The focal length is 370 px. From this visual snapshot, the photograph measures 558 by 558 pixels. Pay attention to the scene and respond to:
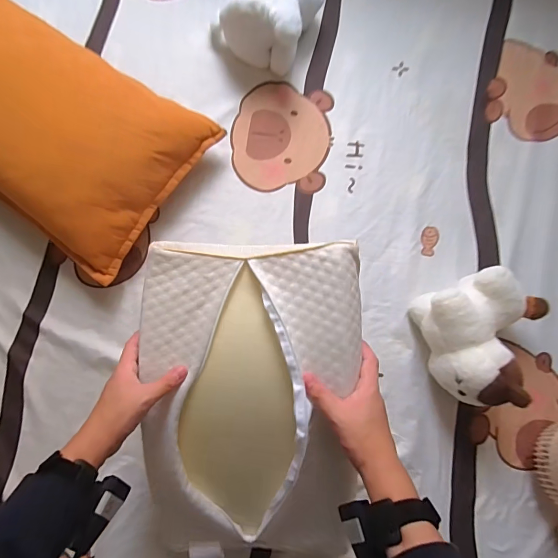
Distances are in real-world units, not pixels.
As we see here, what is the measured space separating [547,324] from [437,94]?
46.5cm

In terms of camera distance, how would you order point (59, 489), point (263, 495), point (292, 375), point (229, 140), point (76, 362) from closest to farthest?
point (59, 489), point (292, 375), point (263, 495), point (76, 362), point (229, 140)

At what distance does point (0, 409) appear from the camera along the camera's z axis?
604 mm

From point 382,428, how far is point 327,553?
0.31 metres

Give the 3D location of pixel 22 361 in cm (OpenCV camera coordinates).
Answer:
(-43.6, 13.9, 61.4)

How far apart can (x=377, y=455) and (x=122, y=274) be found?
1.592 ft

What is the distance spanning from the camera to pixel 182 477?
0.49 meters

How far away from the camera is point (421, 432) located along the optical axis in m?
0.67

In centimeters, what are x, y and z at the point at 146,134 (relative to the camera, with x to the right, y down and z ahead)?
(-22.1, -24.1, 59.7)

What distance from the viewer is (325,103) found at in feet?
2.35

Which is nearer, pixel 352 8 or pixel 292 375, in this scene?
pixel 292 375

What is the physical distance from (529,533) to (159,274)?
27.98 inches

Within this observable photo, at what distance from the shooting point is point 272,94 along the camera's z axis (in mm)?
707

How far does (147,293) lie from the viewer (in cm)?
48.1

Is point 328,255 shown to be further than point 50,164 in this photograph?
No

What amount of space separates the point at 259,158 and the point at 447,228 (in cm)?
37.5

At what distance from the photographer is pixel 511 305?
608mm

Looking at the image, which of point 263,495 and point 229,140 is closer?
point 263,495

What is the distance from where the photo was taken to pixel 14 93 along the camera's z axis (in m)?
0.57

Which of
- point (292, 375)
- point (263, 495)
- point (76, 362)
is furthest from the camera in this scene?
point (76, 362)

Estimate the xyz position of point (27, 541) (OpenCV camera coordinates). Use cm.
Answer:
(-20.9, 21.7, 30.9)

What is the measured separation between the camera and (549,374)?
68.8 centimetres

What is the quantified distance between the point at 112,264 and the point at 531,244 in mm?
736
